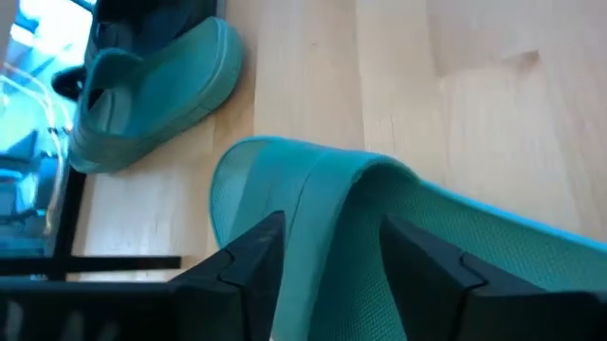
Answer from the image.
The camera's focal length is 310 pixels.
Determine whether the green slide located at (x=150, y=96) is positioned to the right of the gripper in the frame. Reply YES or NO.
NO
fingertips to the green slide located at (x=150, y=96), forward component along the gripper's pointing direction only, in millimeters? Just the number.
209
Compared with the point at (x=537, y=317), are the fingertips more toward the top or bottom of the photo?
top
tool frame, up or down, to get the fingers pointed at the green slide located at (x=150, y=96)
up
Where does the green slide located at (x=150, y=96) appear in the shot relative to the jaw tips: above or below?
above
